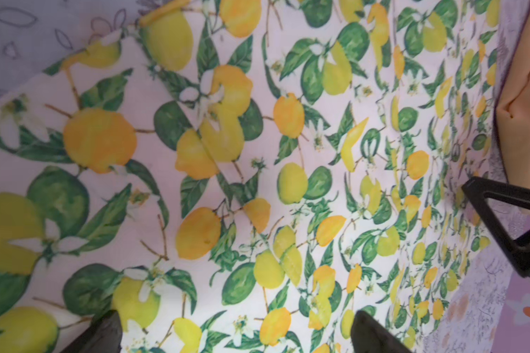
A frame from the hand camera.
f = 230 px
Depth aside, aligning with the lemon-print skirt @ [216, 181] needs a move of 1.0 cm to the left and 3.7 cm up.
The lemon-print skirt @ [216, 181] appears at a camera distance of 11.8 cm.
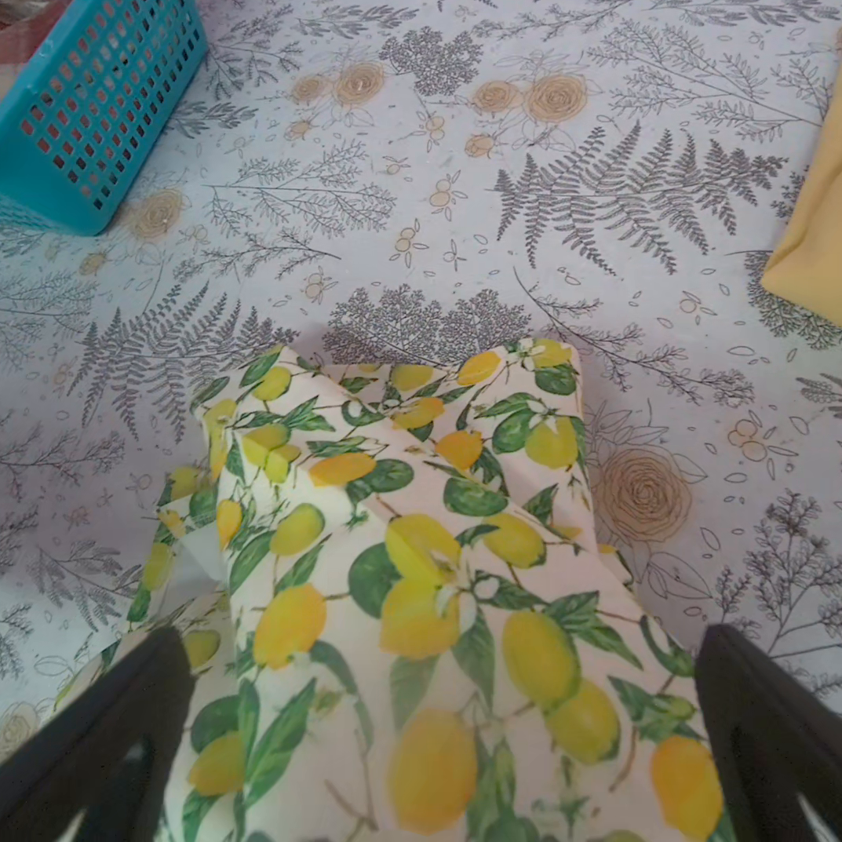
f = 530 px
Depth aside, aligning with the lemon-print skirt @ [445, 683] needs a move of 0.2 cm to the right and 4.3 cm down.
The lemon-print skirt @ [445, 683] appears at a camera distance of 13.5 cm.
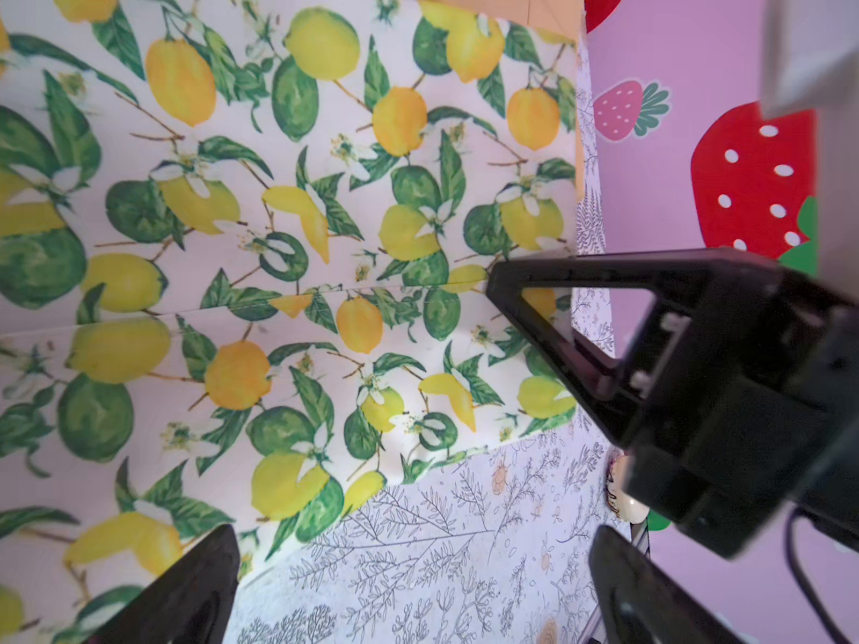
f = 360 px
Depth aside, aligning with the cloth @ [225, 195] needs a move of 7.2 cm to the left and 7.1 cm up.
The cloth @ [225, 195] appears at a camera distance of 13.8 cm.
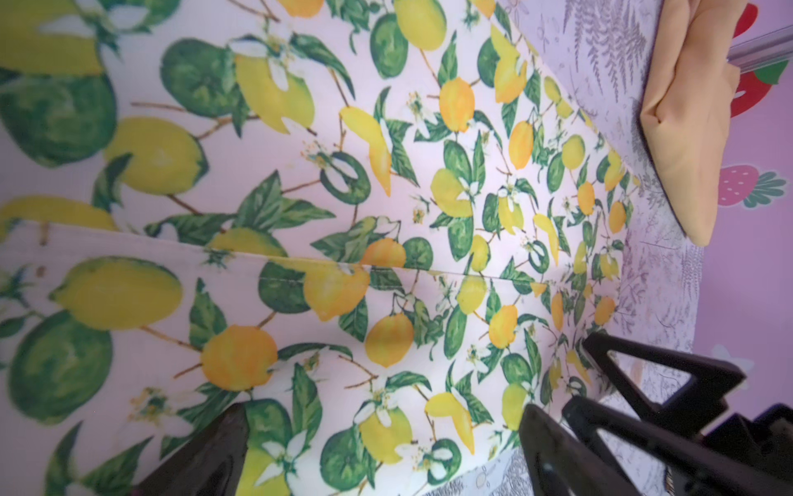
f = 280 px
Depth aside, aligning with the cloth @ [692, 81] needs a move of 28.2 cm to the right and 11.0 cm up.
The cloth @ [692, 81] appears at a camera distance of 25.2 cm.
